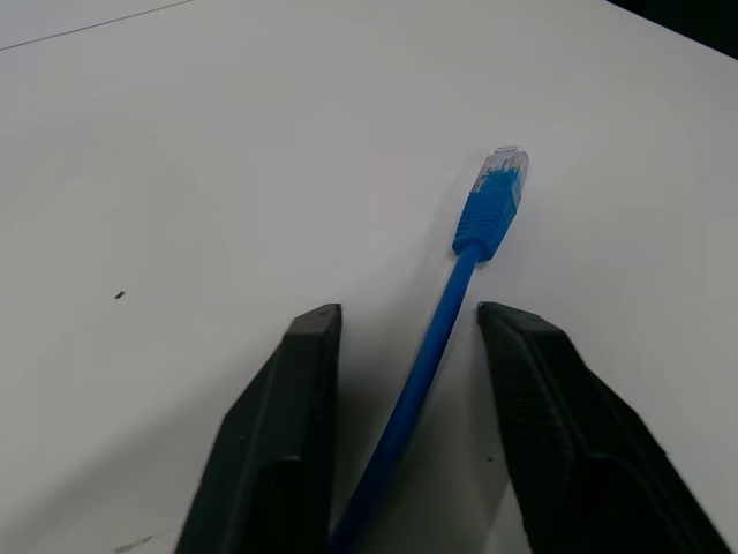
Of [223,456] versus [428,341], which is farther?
[428,341]

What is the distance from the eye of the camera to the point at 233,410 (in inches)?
2.62

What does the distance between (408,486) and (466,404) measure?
20 millimetres

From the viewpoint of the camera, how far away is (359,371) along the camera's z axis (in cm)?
9.6

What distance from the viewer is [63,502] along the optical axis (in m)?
0.080

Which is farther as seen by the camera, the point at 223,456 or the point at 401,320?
the point at 401,320

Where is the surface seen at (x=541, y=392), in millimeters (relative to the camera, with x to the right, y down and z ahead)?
(26, 17, 66)

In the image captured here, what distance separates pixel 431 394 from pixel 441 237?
0.045 metres

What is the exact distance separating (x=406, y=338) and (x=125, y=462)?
6.1 centimetres

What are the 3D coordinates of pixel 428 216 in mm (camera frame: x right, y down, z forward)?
(18, -17, 126)

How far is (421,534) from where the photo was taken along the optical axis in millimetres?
79

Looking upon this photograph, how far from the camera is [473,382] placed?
3.79 inches

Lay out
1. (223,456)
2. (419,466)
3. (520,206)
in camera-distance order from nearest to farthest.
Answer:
(223,456)
(419,466)
(520,206)

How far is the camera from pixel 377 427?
3.50 inches

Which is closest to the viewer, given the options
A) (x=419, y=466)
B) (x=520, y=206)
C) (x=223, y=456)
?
(x=223, y=456)

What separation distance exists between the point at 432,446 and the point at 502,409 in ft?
0.056

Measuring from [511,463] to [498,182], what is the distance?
0.234ft

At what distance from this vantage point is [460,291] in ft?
0.333

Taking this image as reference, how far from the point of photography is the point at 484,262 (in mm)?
116

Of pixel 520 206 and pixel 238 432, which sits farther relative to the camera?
pixel 520 206

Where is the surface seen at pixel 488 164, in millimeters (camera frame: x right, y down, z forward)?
(36, -32, 129)

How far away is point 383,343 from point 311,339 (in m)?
0.029

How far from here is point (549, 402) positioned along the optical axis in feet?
0.210
